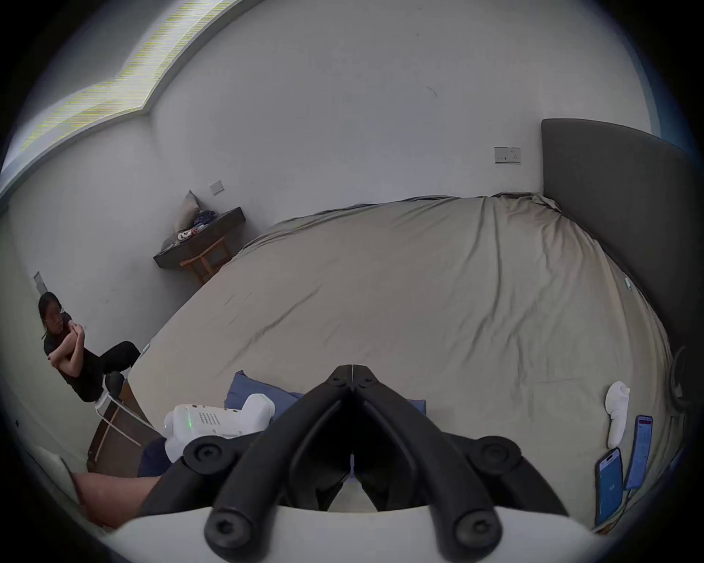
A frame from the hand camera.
From the viewpoint of this photo, point 250,203 is 152 centimeters away.
Relative to the camera, point 271,244 sits at a depth of 117 centimeters.
The Euclidean distance from point 216,352 to point 250,203 measures 137 centimeters.
